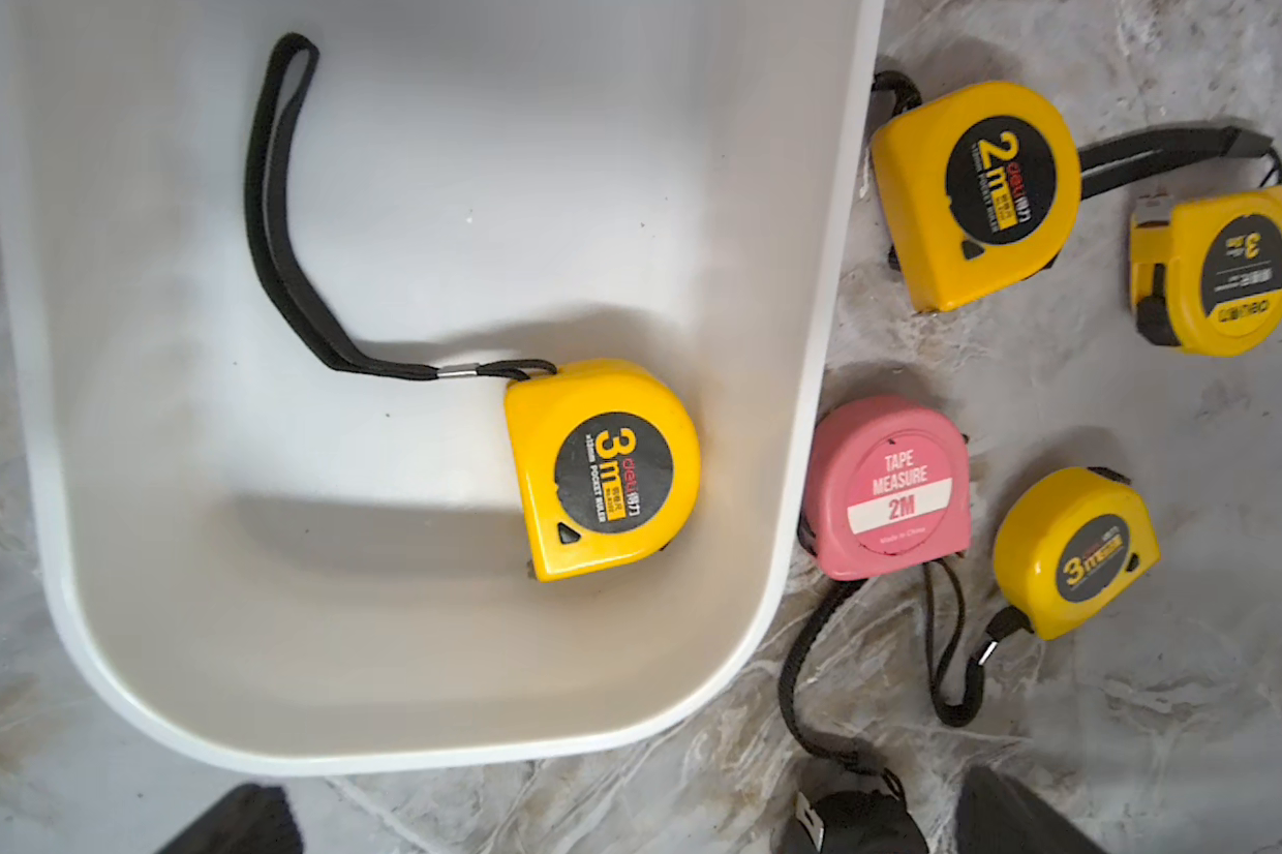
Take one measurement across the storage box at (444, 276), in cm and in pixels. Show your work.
True size ≈ 16.5 cm
Opposite edges: (4, 276), (837, 276)
Apparent size = 837 − 4 = 833 px
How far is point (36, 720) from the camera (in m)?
0.207
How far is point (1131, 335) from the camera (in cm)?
27.3
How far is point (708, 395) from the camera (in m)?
0.215
